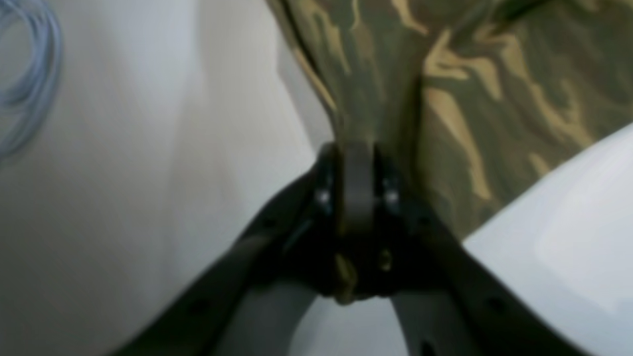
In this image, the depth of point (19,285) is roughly 35 centimetres.
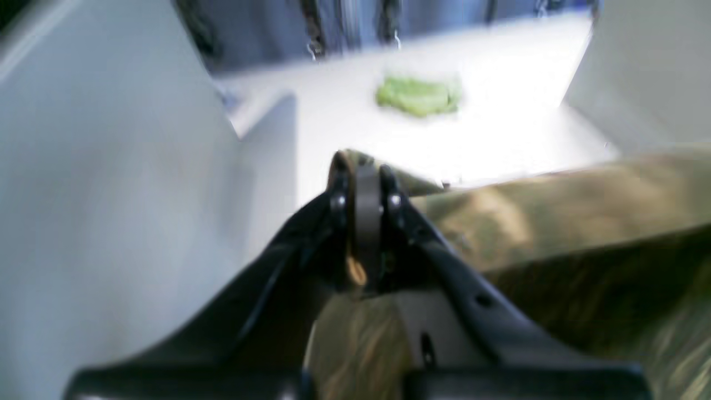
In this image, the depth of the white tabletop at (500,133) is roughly 75 centimetres.
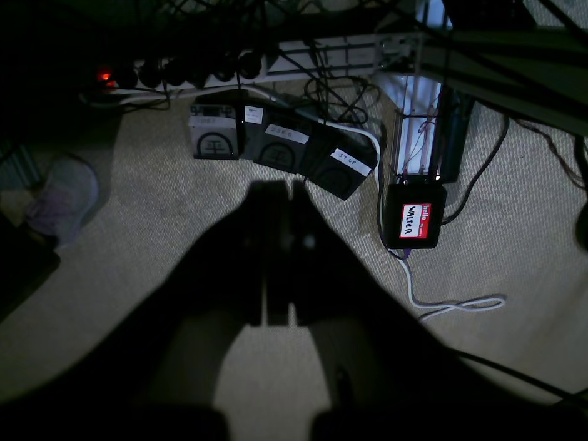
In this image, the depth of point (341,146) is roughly 62 centimetres.
